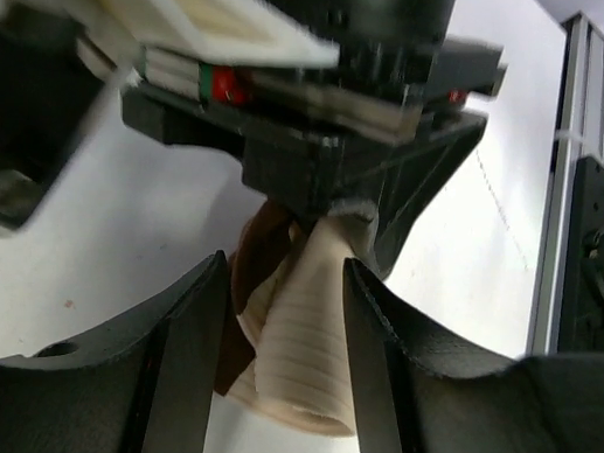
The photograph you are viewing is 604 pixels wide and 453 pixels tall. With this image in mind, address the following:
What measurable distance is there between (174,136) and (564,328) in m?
0.287

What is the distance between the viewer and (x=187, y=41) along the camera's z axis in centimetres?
7.6

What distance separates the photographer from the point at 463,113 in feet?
0.483

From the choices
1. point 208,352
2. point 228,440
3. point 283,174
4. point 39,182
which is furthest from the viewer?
point 228,440

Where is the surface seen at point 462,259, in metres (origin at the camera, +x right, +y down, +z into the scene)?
(0.095, 0.020, 0.273)

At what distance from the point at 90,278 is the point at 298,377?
83 mm

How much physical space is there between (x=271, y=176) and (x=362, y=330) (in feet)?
0.130

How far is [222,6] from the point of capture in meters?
0.074

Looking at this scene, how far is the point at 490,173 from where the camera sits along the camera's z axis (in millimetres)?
312

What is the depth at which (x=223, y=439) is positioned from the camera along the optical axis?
176 mm

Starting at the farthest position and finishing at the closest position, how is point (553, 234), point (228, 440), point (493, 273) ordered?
1. point (553, 234)
2. point (493, 273)
3. point (228, 440)

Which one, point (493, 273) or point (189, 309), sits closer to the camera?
point (189, 309)

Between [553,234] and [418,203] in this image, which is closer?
[418,203]

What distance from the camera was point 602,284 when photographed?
12.20 inches

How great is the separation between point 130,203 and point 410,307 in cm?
12.5

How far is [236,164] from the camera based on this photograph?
211 mm

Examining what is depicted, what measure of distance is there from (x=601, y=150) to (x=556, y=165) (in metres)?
0.076

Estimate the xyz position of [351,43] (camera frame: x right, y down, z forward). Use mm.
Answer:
(9, -34, 83)

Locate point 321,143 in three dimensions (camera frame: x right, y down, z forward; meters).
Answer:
(0.004, -0.015, 0.083)

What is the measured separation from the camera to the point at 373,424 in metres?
0.088

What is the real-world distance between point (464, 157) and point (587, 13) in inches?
16.68

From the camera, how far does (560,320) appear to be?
301mm

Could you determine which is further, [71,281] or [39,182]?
[71,281]
